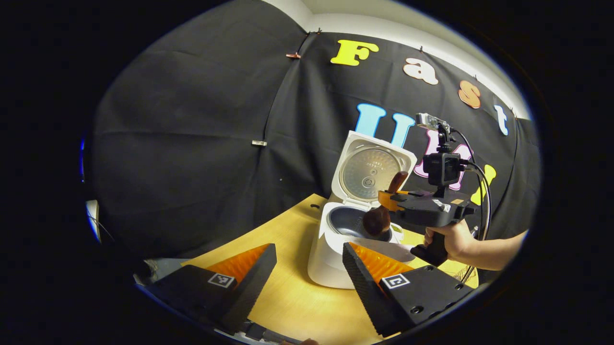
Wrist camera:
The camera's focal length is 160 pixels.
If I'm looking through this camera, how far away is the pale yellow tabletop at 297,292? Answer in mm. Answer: 277 mm
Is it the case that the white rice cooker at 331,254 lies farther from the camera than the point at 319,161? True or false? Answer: false
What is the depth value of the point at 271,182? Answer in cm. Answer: 98.1 cm
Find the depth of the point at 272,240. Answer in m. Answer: 0.454 m
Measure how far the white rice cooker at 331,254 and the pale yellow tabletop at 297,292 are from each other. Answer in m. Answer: 0.178 m
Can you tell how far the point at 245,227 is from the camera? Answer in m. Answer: 0.994 m
